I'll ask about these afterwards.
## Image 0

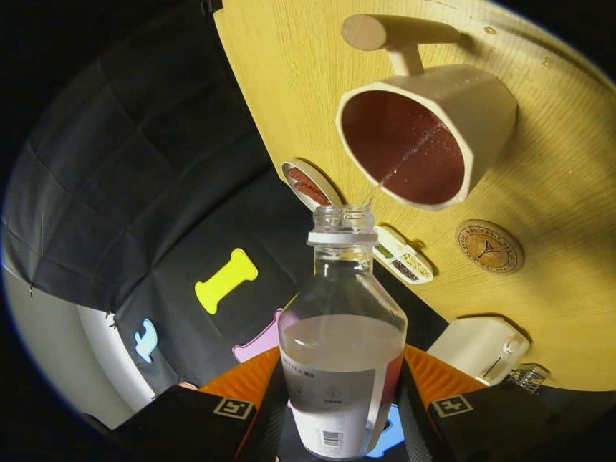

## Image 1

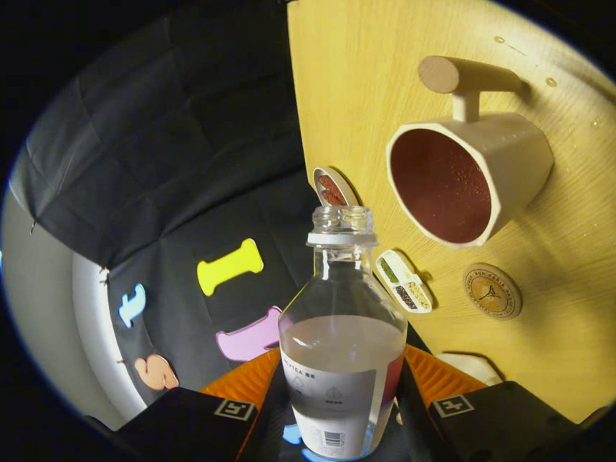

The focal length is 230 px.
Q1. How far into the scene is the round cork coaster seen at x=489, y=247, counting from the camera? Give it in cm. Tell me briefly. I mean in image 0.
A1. It's 23.9cm away.

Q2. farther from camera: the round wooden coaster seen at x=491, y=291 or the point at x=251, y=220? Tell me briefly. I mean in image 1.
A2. The point at x=251, y=220 is further away.

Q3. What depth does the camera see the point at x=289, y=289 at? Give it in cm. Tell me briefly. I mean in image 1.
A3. 77.5cm from the camera.

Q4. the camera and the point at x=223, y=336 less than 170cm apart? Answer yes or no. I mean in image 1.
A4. Yes.

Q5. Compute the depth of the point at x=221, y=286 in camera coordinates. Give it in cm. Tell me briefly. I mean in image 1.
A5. Estimated at 84.8cm.

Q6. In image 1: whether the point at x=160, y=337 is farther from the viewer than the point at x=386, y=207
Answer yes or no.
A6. Yes.

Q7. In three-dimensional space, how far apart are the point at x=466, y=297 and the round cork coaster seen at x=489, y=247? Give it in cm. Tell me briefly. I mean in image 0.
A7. roughly 21.3cm

